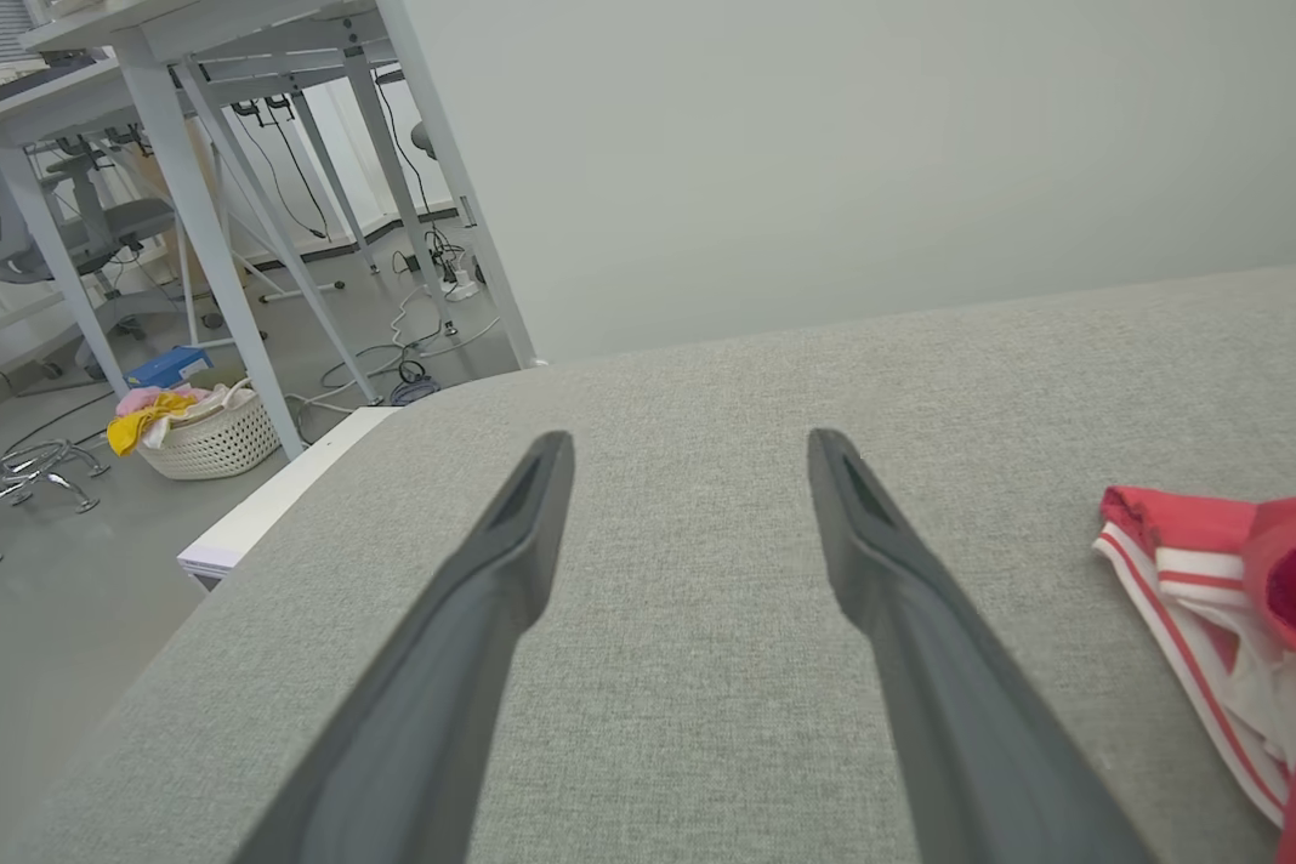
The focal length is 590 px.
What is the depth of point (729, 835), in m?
0.173
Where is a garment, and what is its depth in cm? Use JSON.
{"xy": [1273, 552], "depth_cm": 14.1}
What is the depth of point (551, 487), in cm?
9.3
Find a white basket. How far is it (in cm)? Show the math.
Pixel: (210, 449)
Endpoints: (199, 421), (220, 477)
Apparent span = √((220 - 199)² + (477 - 421)²) = 60 px
True span ≈ 12.9 cm
Distance = focal length × true span / apparent span = 590 × 12.9 / 60 = 126.8 cm
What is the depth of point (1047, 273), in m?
0.605
